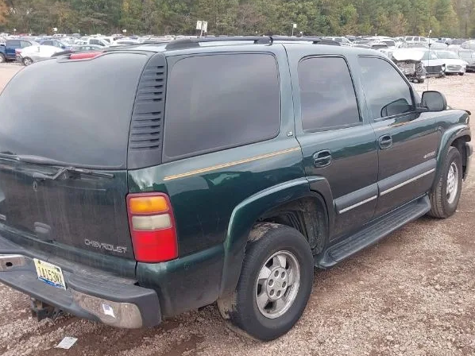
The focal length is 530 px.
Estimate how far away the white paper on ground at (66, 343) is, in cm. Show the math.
Edges: (55, 347), (77, 338)
Physical span ≈ 15.6 cm
Span in the image = √((77 − 55)² + (347 − 338)²) = 24 px
Distance from the camera = focal length × physical span / span in the image = 530 × 15.6 / 24 = 344.5 cm
